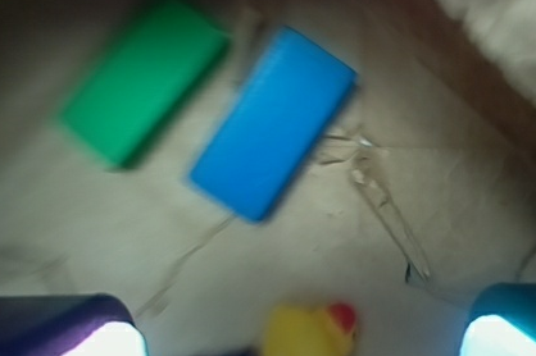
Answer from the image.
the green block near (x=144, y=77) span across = 0.03 m
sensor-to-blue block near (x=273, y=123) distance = 0.14 m
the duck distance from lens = 0.14 m
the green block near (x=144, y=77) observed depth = 0.14 m
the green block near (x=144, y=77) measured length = 0.06 m
